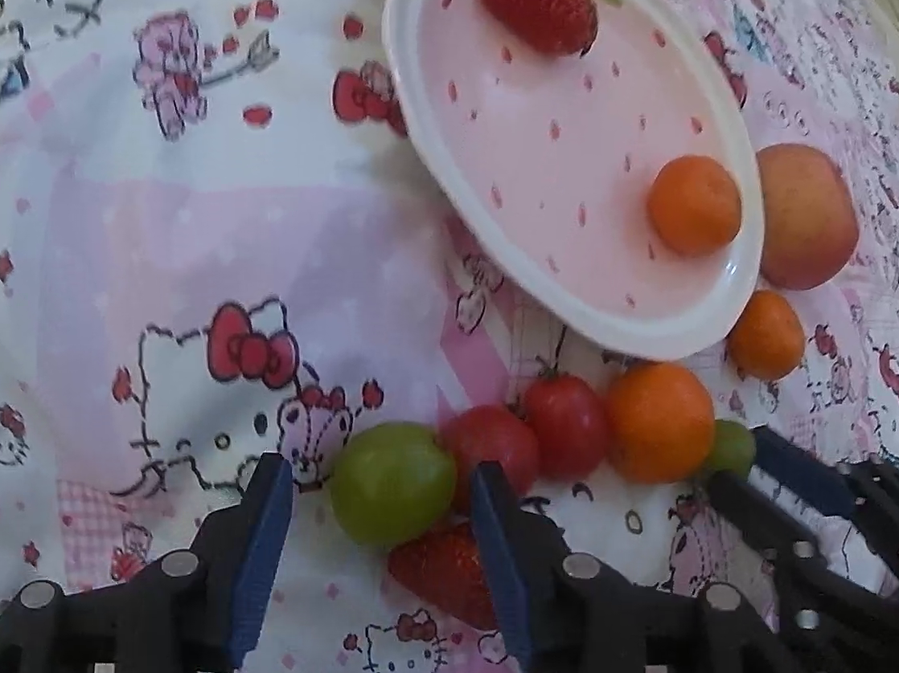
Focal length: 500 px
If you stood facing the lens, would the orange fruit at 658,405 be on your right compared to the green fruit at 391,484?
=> no
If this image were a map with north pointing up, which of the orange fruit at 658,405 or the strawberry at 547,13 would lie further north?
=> the strawberry
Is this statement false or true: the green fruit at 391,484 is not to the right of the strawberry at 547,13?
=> true
